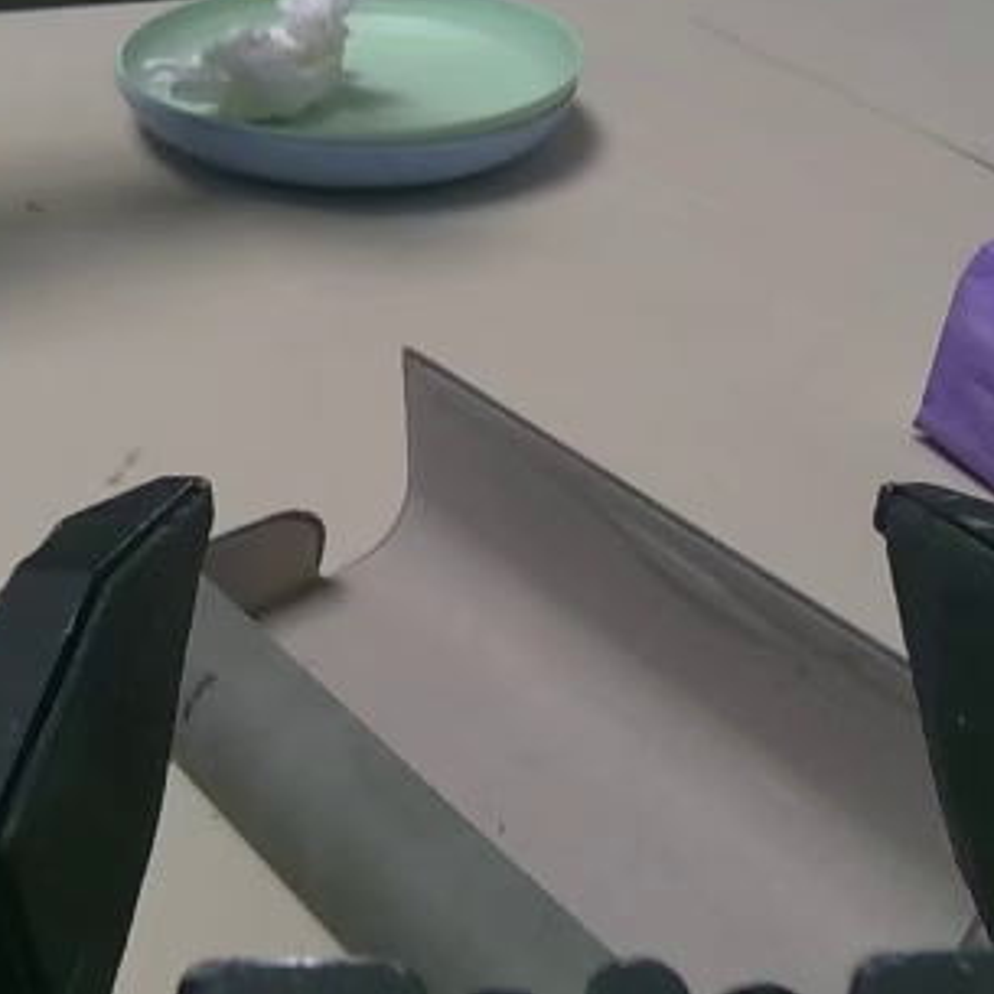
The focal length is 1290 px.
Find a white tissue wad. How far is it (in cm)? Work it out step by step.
Location: (272, 70)
Endpoints: (251, 22), (303, 109)
Apparent size = sqrt((303 - 251)^2 + (109 - 22)^2) = 101 px
Real size ≈ 3.9 cm
Depth = focal length * real size / apparent size = 1290 * 3.9 / 101 = 49.8 cm
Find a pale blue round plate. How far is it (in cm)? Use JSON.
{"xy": [461, 70], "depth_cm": 57.3}
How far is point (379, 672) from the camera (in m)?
0.275
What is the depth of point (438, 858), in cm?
20.7
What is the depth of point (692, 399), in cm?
37.8
